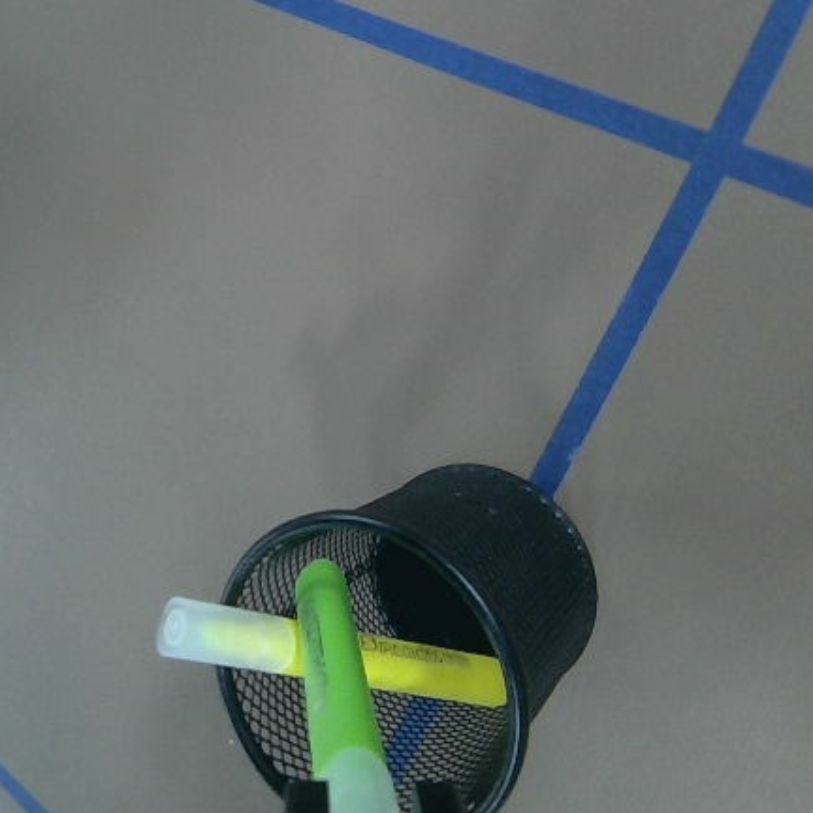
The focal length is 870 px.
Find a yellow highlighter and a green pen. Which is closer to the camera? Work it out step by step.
Yellow highlighter: at (202, 633), depth ≈ 22.2 cm
Green pen: at (343, 733), depth ≈ 18.1 cm
Compare the depths: 18.1 < 22.2
Closer: green pen
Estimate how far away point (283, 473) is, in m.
0.346
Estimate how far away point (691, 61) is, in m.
0.262
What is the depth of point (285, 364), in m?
0.342
